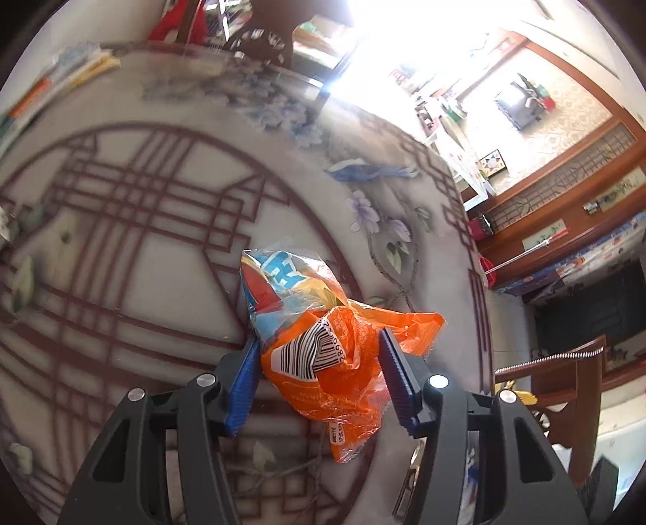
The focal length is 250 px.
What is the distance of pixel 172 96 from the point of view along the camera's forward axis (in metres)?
0.184

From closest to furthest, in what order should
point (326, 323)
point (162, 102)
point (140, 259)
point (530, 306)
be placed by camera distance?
1. point (326, 323)
2. point (140, 259)
3. point (162, 102)
4. point (530, 306)

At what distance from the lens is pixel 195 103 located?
19.5cm

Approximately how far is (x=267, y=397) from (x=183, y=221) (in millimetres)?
131

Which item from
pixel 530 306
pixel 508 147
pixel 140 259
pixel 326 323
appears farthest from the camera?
pixel 530 306

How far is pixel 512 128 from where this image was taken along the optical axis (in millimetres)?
1823

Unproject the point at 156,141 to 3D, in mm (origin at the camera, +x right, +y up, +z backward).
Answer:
(-147, 116, -160)

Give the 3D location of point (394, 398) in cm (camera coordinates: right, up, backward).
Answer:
(2.8, -4.9, -8.6)

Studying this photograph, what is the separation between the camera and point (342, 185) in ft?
0.806

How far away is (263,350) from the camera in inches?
4.03

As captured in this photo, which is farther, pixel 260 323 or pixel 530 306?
pixel 530 306

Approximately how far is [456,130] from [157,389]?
337.7 cm

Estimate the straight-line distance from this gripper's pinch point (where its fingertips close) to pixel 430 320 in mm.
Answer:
65

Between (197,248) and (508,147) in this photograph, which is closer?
(197,248)

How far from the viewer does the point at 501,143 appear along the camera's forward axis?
6.501 feet

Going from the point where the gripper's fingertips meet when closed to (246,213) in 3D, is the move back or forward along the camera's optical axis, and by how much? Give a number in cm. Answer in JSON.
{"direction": "forward", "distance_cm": 4.9}

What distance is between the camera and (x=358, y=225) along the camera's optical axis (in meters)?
0.233

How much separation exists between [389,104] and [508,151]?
1.548 m

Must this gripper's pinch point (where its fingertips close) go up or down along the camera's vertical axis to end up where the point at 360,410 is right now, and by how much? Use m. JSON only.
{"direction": "down", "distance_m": 0.033}

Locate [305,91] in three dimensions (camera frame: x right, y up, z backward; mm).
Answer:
(-26, 271, -300)

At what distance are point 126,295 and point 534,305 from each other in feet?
12.862

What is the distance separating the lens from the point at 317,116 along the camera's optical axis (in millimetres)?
282

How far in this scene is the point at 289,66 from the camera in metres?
1.251

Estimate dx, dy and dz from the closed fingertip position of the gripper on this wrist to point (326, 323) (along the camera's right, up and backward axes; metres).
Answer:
(0.002, 0.014, 0.033)

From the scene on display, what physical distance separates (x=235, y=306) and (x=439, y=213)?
1.023ft

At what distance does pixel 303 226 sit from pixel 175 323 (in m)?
0.124

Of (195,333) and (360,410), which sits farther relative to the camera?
(195,333)
